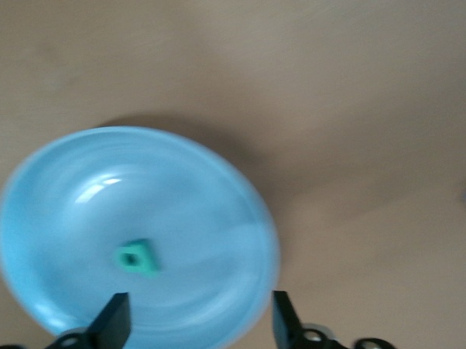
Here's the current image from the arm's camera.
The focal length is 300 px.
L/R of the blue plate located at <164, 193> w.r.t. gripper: Left
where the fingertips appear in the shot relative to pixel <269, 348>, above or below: Above
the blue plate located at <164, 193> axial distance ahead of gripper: 0.056 m
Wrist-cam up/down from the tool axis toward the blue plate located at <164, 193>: Up
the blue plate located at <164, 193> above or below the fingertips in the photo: Above
